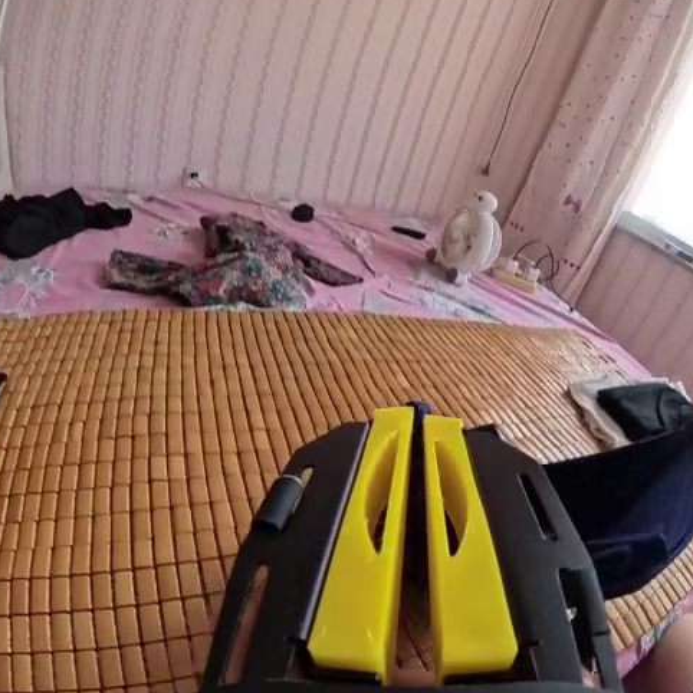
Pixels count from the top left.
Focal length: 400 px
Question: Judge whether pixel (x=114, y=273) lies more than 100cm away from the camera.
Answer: No.

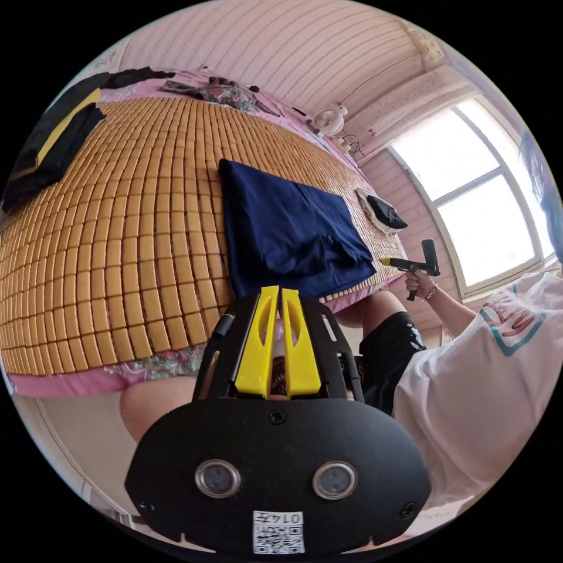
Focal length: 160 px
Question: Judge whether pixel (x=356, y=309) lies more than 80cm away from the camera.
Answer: No.

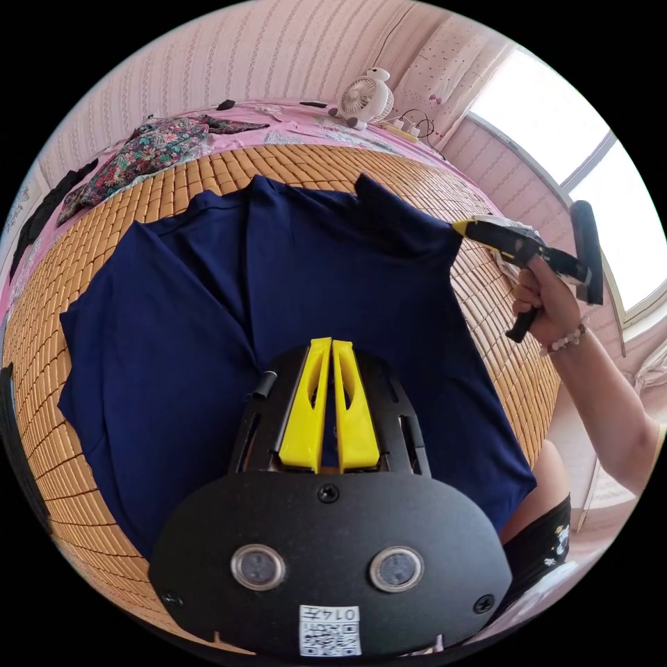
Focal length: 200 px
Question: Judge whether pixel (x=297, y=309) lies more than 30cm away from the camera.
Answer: No.

